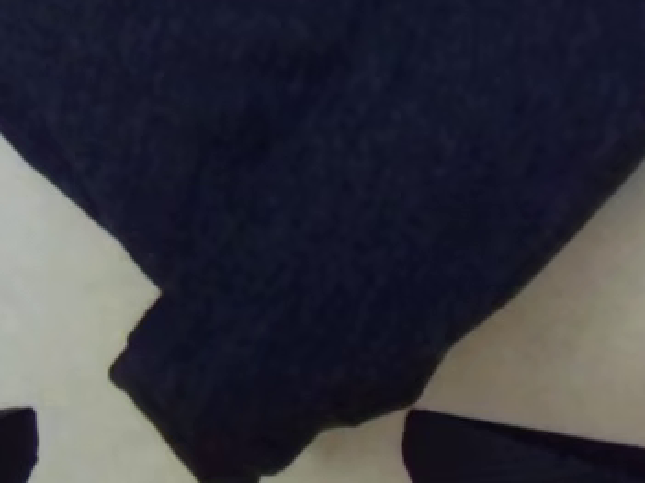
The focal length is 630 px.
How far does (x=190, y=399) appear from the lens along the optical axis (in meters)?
0.12

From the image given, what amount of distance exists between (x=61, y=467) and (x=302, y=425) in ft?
0.28

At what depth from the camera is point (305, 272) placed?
0.12 metres

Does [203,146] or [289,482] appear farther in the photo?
[289,482]

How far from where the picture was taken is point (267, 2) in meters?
0.13

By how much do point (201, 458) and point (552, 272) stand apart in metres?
0.09

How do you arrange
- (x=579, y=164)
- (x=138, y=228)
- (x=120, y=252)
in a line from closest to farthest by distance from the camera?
1. (x=579, y=164)
2. (x=138, y=228)
3. (x=120, y=252)

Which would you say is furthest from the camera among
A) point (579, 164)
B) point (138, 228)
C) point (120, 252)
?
point (120, 252)

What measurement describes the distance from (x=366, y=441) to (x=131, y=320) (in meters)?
0.07

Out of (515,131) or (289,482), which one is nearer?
(515,131)

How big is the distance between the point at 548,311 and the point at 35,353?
13.5cm

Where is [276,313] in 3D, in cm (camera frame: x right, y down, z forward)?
(-0.8, 1.3, 11.7)

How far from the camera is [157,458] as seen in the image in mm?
158

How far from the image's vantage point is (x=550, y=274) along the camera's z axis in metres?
0.14

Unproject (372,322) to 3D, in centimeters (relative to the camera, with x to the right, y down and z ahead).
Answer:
(0.9, 1.5, 11.7)

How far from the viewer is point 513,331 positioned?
0.481 ft

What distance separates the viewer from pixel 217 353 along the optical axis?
11.8cm

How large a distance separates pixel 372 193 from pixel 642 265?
0.08 metres

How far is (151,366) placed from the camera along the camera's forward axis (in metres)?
0.12

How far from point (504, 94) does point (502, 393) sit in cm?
7.4

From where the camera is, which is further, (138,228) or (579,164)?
(138,228)

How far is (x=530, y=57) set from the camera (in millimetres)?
112

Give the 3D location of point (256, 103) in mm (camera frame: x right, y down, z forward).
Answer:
(-13, -29, 129)
